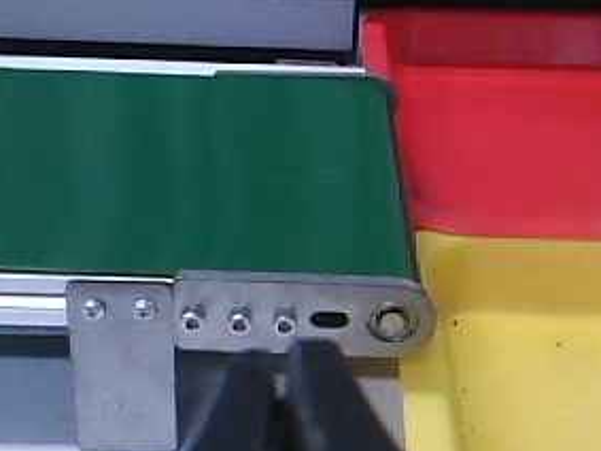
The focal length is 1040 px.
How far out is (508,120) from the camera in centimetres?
56.9

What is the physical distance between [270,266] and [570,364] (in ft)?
0.439

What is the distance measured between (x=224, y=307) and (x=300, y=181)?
69 millimetres

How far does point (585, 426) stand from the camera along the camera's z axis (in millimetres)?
370

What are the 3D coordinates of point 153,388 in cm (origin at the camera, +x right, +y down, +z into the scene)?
(-4.7, 5.2, 34.3)

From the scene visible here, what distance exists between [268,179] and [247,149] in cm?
2.3

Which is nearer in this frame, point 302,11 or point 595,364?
point 595,364

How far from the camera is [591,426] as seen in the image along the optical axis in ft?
1.215

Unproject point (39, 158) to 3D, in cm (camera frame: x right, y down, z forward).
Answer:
(-9.6, -2.5, 38.2)

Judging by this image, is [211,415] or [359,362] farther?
[359,362]

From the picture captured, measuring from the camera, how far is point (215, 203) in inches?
14.24

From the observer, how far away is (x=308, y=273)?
12.88 inches

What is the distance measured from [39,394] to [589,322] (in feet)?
0.695

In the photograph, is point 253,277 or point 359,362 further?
point 359,362

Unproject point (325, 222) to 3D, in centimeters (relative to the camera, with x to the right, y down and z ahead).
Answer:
(0.9, -0.1, 35.3)

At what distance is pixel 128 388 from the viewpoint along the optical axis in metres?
0.343

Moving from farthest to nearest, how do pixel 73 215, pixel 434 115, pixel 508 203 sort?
pixel 434 115
pixel 508 203
pixel 73 215

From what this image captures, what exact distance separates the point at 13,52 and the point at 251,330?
1.246 feet

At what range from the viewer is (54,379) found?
15.27 inches

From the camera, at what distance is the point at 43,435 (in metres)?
0.363

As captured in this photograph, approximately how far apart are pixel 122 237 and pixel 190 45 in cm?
32.1

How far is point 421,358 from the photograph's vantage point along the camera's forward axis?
1.152ft

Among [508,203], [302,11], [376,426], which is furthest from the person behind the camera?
[302,11]
